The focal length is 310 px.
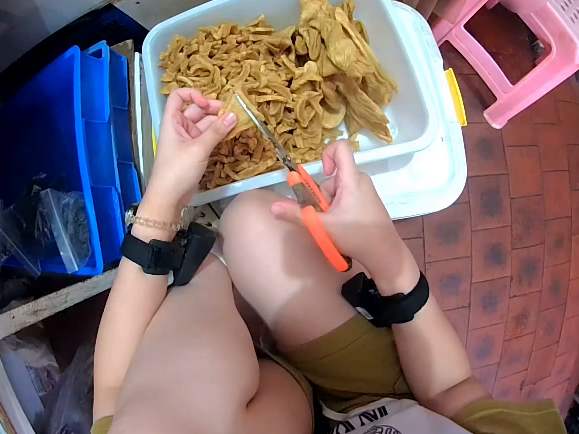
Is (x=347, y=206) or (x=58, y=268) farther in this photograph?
(x=58, y=268)

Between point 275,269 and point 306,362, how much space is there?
0.134 meters

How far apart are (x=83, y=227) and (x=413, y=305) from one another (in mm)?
471

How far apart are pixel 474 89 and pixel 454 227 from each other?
0.414m

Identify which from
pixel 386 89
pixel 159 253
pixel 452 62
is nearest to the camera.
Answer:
pixel 159 253

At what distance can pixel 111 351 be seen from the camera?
0.240 metres

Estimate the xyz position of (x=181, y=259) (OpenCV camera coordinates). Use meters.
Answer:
(-0.116, 0.046, 0.312)

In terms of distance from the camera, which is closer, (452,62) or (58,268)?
(58,268)

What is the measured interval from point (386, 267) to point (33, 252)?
0.591 metres

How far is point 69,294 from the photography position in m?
0.347

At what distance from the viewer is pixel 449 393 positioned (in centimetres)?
27.5

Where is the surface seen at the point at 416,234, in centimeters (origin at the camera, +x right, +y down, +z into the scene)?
(35.3, 4.5, 79.8)

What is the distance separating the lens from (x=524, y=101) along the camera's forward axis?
1.847 feet

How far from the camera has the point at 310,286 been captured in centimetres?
34.5

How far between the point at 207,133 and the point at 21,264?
0.494 m

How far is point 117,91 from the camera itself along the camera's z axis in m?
0.559

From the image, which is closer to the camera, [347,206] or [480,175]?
[347,206]

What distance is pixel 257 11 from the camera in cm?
42.8

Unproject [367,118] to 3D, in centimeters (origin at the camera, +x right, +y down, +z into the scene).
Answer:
(11.8, -14.6, 43.0)

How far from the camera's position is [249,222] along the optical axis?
14.21 inches

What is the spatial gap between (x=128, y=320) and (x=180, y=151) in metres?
0.170

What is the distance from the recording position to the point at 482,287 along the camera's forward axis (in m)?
0.787

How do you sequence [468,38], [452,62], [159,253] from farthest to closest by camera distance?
[452,62] > [468,38] > [159,253]
